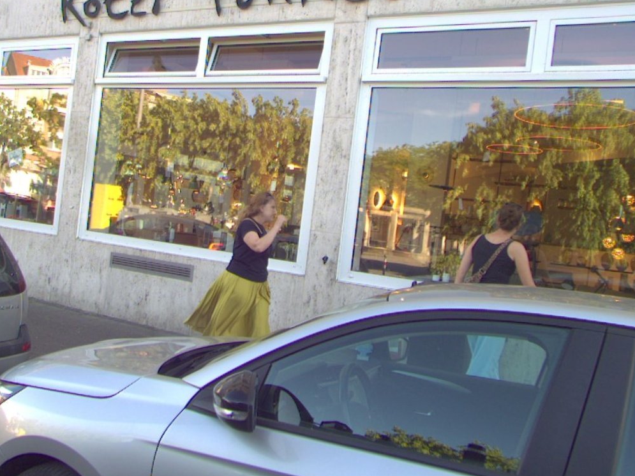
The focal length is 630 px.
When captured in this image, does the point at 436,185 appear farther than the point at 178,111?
No

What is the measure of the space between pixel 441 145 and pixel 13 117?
25.6 ft

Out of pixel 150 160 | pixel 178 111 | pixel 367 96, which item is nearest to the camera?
pixel 367 96

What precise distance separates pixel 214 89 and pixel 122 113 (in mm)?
1847

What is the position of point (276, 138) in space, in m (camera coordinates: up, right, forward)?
(1.91, -0.85, 12.56)

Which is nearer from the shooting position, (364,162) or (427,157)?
(364,162)

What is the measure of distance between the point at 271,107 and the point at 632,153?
697 centimetres

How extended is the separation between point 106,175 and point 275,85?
9.24ft

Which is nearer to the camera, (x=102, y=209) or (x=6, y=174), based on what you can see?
(x=102, y=209)

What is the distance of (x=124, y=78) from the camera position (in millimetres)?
7732

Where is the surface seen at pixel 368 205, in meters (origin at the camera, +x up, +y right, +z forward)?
(0.33, 0.52, 6.86)

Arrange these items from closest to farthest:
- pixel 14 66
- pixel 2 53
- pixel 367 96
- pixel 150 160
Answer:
pixel 367 96 < pixel 2 53 < pixel 14 66 < pixel 150 160

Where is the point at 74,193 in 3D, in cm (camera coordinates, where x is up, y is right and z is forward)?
(57, -318, 790)

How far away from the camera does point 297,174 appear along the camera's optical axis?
27752 mm

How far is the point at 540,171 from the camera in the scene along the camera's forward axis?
15817 millimetres

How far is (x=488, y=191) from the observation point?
63.6 ft

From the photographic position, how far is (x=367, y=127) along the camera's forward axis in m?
6.50

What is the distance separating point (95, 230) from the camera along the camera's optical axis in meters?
8.06

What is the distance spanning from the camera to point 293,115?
11.7m

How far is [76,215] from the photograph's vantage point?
26.0 feet

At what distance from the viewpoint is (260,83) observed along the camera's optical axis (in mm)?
6934

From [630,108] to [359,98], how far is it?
8.59ft

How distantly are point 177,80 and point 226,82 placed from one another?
0.69 metres
